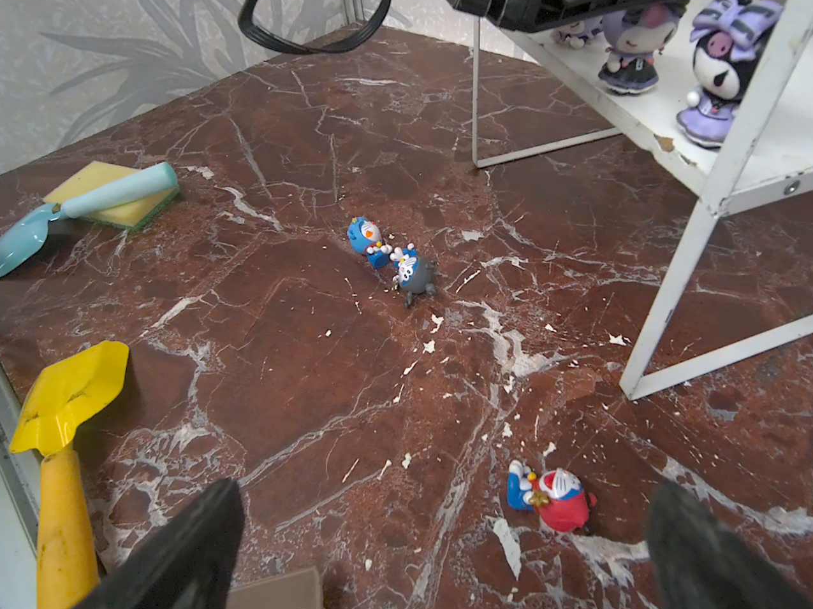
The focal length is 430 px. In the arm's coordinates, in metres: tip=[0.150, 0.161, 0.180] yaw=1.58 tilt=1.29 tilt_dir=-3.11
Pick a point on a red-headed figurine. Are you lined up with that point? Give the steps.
Red-headed figurine: at (554, 497)
Spot straight below the gripper: below the image
Gap right in the image ≈ 0.053 m
Gap up in the image ≈ 0.051 m
Image right, in the arm's axes = (cos(yaw), sin(yaw)) = (cos(1.58), sin(1.58)) = (-0.009, 1.000)
Image up, in the arm's axes = (-sin(yaw), cos(yaw)) = (-1.000, -0.009)
Move = gap right * image right + gap up * image up = 0.053 * (-0.009, 1.000) + 0.051 * (-1.000, -0.009) = (-0.051, 0.053) m
Target = tip + move = (0.150, 0.161) + (-0.051, 0.053) = (0.099, 0.214) m
Distance to move = sqrt((-0.051)^2 + 0.053^2) = 0.074 m
Lined up (within 0.02 m)? 0.074 >= 0.02, so no
